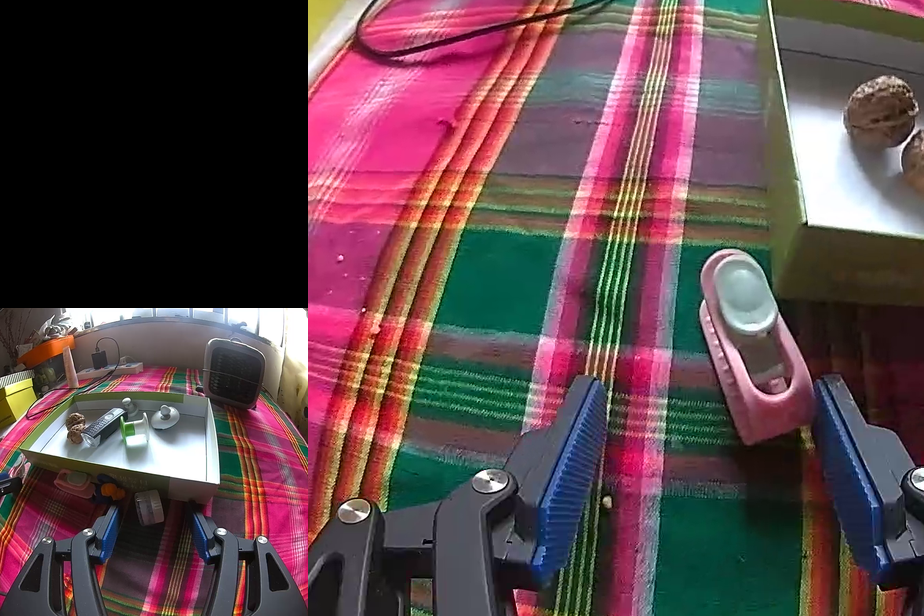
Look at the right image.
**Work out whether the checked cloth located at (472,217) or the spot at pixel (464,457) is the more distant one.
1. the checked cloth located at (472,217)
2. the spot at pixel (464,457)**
1

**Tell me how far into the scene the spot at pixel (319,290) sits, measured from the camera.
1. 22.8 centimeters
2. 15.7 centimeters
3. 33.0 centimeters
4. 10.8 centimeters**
2

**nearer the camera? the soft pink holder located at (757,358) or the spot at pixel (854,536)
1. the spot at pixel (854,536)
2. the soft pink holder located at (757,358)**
1

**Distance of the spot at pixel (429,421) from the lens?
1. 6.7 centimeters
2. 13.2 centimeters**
2

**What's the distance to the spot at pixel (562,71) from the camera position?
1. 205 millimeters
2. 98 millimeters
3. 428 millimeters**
1

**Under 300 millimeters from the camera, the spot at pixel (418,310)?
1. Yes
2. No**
1

